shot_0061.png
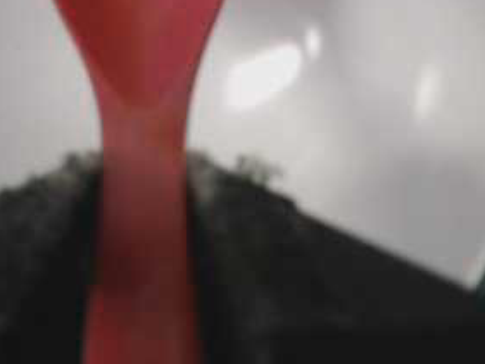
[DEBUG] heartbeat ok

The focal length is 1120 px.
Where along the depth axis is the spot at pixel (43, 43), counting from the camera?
245 mm

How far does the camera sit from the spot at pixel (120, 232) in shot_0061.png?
159 mm

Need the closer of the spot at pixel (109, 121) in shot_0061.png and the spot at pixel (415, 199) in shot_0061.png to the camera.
the spot at pixel (109, 121) in shot_0061.png

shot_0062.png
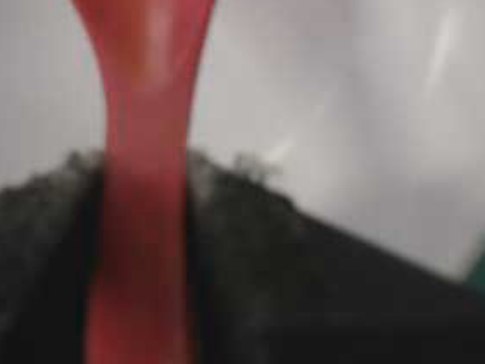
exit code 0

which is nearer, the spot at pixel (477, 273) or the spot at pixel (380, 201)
the spot at pixel (380, 201)

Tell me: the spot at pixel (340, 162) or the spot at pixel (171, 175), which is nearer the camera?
the spot at pixel (171, 175)

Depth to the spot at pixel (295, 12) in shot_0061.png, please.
238 mm

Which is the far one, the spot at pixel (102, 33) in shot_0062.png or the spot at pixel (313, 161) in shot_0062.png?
the spot at pixel (313, 161) in shot_0062.png

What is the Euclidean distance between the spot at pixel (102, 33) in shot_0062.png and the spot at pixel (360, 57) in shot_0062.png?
75 mm

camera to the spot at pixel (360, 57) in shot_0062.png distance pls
227 mm

